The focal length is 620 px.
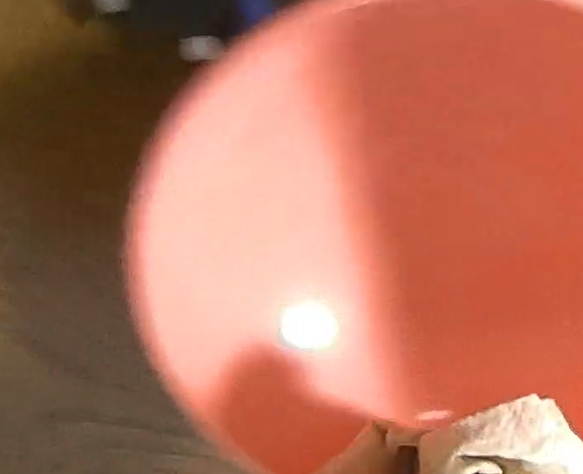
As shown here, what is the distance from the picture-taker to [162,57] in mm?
185

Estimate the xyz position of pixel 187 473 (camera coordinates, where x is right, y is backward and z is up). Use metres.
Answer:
(-0.045, -0.237, -0.093)

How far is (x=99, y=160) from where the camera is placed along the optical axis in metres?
0.189

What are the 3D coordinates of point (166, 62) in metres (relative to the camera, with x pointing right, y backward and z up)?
(-0.040, -0.186, 0.054)

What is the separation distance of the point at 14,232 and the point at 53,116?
0.038 metres

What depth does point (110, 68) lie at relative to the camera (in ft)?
0.592

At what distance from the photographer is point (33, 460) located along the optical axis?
21.1cm

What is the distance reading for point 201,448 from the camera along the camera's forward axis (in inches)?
9.28

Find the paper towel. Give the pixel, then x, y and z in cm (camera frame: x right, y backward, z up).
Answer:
(512,444), at (4.2, -11.0, -4.0)

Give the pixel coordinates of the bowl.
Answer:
(436, 208)

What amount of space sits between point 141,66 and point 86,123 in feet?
0.078

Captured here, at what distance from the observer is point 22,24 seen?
0.166m

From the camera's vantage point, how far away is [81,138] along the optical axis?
0.185 m

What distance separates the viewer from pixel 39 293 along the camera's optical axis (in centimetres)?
19.5

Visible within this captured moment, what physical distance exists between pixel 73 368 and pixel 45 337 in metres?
0.016
